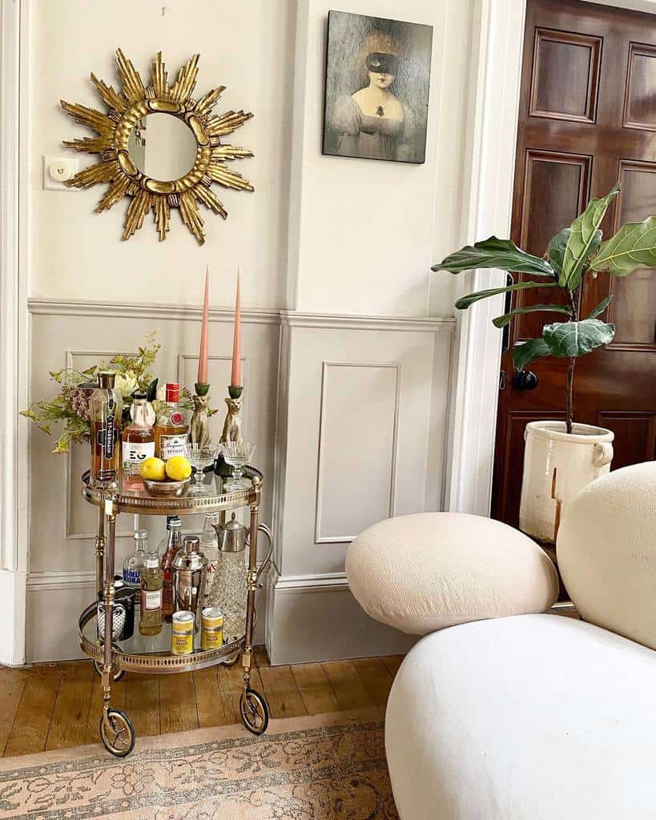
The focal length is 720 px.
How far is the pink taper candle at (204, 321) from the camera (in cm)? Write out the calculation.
Edge pixels: (206, 269), (203, 386)
True size: about 32.8 cm
Apparent size = sqrt((206 - 203)^2 + (386 - 269)^2) = 117 px
Distance from the camera = focal length * true size / apparent size = 720 * 32.8 / 117 = 201.8 cm
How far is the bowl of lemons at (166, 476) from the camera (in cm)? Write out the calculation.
Edge pixels: (141, 474), (191, 474)
True size: about 12.5 cm
Apparent size = 191 - 141 = 50 px
Distance from the camera = focal length * true size / apparent size = 720 * 12.5 / 50 = 180.0 cm
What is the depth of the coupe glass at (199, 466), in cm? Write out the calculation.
Edge pixels: (203, 444), (203, 493)
True size: about 13.1 cm
Apparent size = 493 - 444 = 49 px
Distance from the camera = focal length * true size / apparent size = 720 * 13.1 / 49 = 192.5 cm
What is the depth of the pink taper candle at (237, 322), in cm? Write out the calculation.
Edge pixels: (238, 270), (238, 388)
True size: about 33.0 cm
Apparent size = 388 - 270 = 118 px
Distance from the camera = focal length * true size / apparent size = 720 * 33.0 / 118 = 201.4 cm
